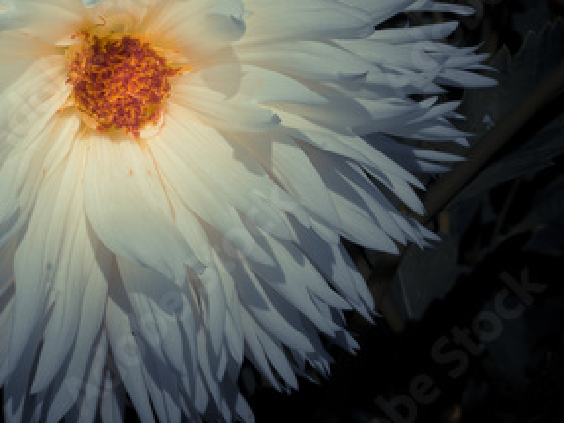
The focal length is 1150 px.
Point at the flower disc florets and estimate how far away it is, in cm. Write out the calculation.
Pixel: (118, 81)
Edges: (71, 50), (160, 111)
Size in pixels = √((160 - 71)² + (111 - 50)²) = 108 px
Actual size ≈ 2.2 cm
Distance from the camera = focal length × actual size / size in pixels = 1150 × 2.2 / 108 = 23.4 cm
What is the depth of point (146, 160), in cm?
23.8
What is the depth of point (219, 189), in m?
0.22
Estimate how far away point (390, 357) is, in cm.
26.9
